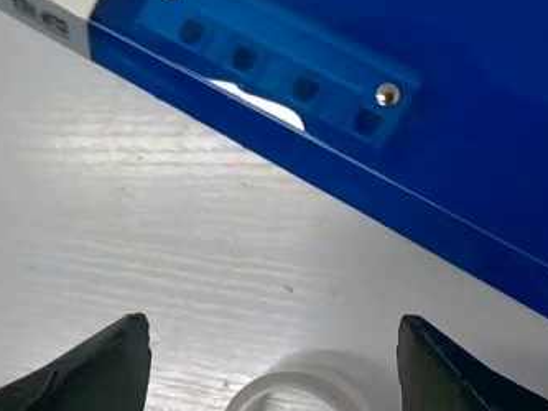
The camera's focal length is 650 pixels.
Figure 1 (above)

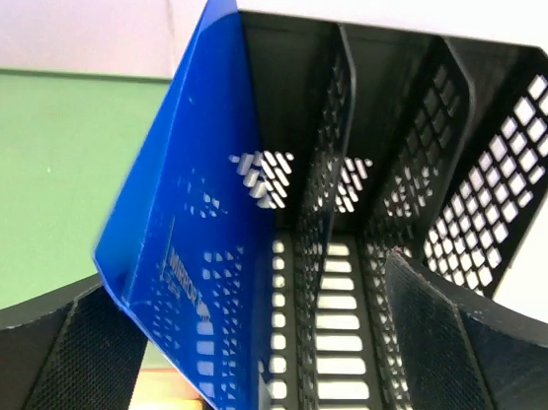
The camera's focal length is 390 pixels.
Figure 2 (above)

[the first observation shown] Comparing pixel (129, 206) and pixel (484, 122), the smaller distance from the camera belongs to pixel (484, 122).
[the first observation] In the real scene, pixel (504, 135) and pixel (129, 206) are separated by 5.3 inches, point to point.
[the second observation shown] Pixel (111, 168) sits 9.6 inches from the camera.
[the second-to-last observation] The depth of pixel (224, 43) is 8.9 inches.
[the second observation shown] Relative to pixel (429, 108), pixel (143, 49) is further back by 8.1 inches.
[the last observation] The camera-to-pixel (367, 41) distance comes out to 11.9 inches.
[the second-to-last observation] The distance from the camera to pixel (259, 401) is 8.9 inches.
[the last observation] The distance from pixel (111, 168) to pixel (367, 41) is 8.4 inches.
